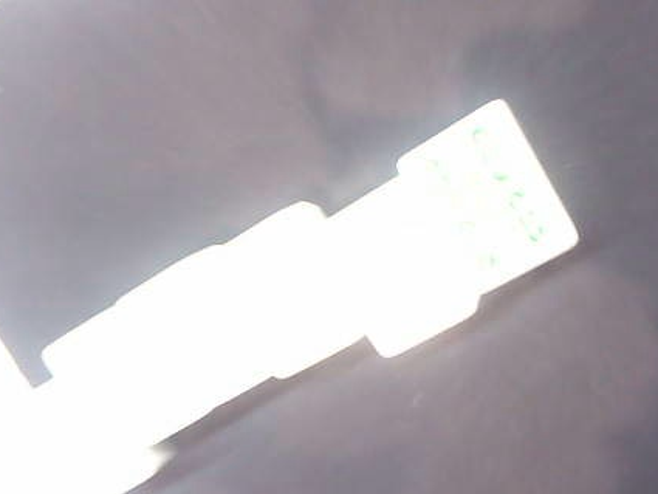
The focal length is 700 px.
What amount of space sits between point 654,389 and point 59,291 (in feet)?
0.679

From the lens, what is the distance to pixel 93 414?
0.805ft

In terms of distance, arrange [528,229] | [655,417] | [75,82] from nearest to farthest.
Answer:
[528,229]
[655,417]
[75,82]

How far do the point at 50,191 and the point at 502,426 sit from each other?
17.4 cm

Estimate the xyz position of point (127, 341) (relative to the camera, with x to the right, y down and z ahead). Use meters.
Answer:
(-0.065, 0.031, 0.235)

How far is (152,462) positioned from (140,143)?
11.1 cm

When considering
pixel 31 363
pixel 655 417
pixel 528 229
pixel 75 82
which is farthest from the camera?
pixel 31 363

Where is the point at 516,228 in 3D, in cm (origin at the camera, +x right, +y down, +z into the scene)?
(5.2, -0.5, 19.2)

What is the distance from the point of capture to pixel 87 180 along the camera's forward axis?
249 millimetres

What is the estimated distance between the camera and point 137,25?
0.230 metres

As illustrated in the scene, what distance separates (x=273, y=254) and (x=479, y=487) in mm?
108

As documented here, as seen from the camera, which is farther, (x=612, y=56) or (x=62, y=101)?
(x=62, y=101)

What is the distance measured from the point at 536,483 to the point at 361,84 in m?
0.144

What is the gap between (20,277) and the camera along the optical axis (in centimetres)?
26.6

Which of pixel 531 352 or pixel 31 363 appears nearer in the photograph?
pixel 531 352

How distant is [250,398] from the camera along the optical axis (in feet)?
0.831

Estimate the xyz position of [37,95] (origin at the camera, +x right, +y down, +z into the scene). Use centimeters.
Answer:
(-9.6, -5.0, 24.6)

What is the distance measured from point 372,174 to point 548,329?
0.245 ft

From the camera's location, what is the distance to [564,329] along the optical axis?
0.217 m

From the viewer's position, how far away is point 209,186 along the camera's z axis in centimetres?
23.7

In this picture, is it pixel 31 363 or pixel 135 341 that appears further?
pixel 31 363

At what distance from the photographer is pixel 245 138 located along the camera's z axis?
229 millimetres

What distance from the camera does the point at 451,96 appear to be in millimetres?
208
